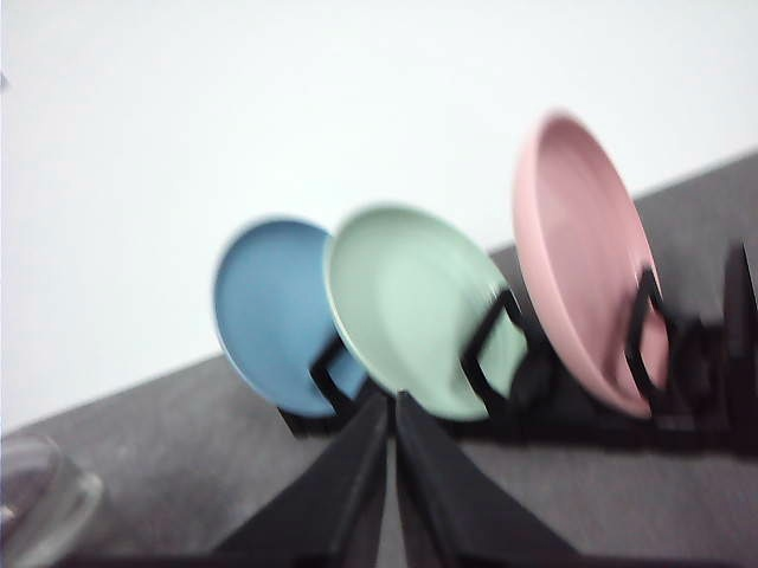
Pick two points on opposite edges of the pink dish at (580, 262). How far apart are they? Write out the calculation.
Actual size ≈ 19.1 cm
Edge pixels: (541, 125), (638, 417)
Size in pixels = √((638 - 541)² + (417 - 125)²) = 308 px
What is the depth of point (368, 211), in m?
0.468
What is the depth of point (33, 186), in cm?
79.1
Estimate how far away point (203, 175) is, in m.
0.758
